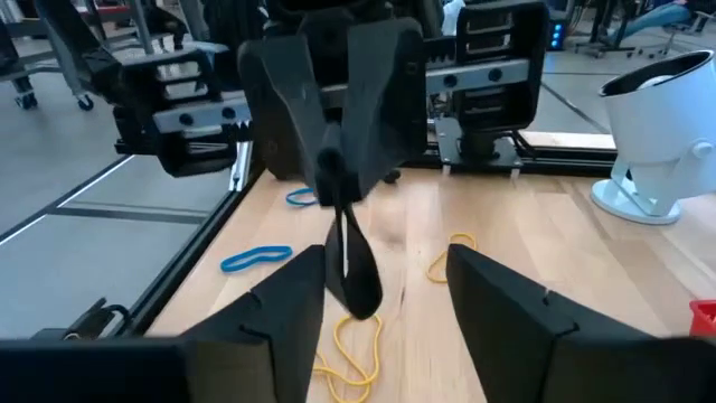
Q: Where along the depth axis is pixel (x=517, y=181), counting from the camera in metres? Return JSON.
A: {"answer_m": 0.567}
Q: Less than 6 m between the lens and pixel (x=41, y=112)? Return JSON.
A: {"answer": true}
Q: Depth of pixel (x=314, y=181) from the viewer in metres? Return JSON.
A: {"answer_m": 0.116}
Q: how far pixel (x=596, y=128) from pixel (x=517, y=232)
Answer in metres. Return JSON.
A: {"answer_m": 2.935}
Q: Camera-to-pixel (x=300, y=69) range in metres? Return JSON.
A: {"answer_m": 0.141}
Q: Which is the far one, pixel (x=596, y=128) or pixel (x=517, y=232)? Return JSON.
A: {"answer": "pixel (x=596, y=128)"}
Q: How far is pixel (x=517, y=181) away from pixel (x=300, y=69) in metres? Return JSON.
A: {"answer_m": 0.506}
